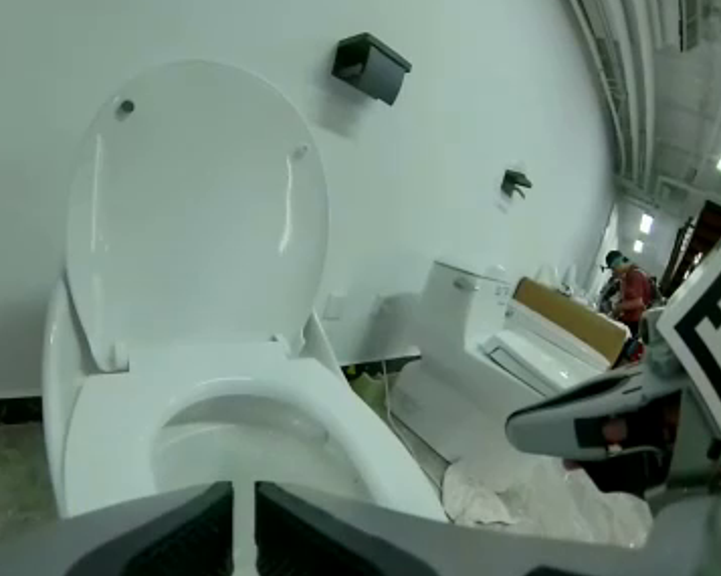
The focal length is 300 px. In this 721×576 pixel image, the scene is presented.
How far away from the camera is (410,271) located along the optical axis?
1284 millimetres

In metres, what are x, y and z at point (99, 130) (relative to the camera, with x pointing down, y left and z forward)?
(-0.190, 0.262, 0.237)

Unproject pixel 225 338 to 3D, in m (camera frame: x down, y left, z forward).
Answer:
(0.069, 0.186, 0.391)

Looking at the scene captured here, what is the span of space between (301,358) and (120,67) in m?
0.645

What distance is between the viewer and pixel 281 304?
1.486ft

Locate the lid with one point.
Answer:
[196,205]

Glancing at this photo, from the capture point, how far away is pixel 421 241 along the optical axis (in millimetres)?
1254

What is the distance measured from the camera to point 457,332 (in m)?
1.012

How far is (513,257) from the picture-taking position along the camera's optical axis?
2.047 m

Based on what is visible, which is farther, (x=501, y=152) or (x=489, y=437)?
(x=501, y=152)

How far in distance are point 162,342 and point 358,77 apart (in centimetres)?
74.9

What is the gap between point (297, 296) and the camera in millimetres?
469

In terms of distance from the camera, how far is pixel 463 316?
1001 millimetres

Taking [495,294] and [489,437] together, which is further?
[495,294]

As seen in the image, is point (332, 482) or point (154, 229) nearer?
point (154, 229)

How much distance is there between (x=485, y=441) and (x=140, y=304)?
1.076m

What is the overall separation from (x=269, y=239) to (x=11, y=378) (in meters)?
0.721

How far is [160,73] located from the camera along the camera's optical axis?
0.913 ft
